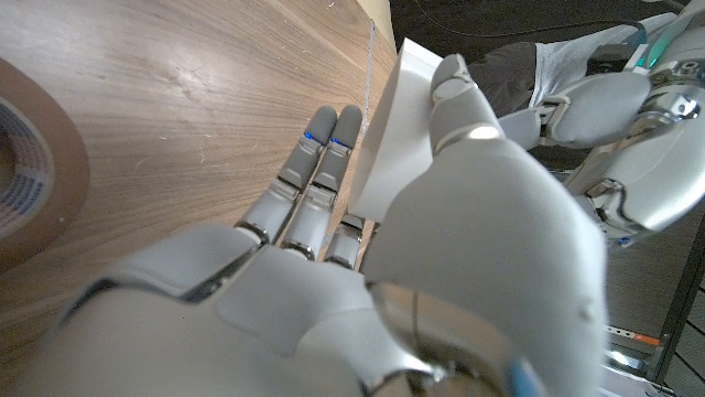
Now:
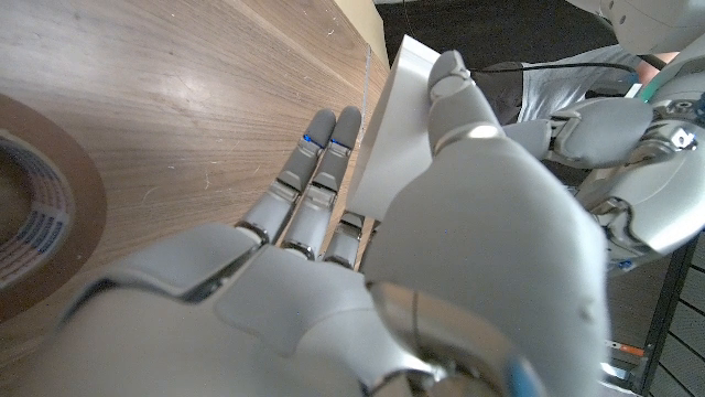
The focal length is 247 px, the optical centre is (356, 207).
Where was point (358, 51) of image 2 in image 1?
[361, 26]
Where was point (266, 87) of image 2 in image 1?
[262, 59]
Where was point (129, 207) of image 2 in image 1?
[120, 177]
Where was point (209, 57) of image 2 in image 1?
[200, 23]
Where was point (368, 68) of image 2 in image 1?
[372, 46]
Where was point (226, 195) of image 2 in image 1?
[223, 171]
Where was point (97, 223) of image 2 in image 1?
[80, 185]
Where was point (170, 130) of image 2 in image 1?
[160, 99]
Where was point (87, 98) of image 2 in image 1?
[69, 59]
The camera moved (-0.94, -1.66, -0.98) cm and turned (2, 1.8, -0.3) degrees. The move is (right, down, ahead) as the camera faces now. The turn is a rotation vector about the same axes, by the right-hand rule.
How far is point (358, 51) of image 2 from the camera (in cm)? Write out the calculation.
In image 1: (361, 26)
Lens distortion: small, but non-square pixels can throw off triangulation
Estimated depth ≈ 55.0 cm
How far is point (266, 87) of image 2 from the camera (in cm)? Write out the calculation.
In image 1: (262, 59)
Lens distortion: small, but non-square pixels can throw off triangulation
Estimated depth ≈ 32.0 cm
